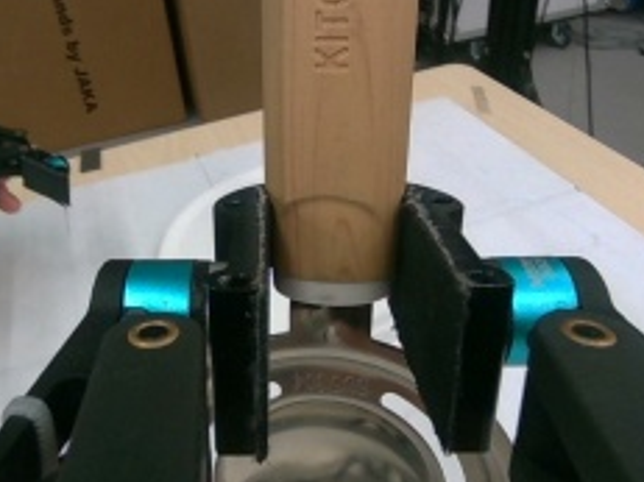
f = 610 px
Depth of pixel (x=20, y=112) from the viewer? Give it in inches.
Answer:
about 71.4 inches
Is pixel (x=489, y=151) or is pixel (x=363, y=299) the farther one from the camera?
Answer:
pixel (x=489, y=151)
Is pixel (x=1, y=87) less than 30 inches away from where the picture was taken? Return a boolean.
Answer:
false
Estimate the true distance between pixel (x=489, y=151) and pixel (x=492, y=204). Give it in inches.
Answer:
about 3.2 inches
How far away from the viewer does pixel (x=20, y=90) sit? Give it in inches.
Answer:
about 69.9 inches
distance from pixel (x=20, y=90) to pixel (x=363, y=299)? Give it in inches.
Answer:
about 77.5 inches
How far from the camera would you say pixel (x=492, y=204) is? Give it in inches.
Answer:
about 18.6 inches
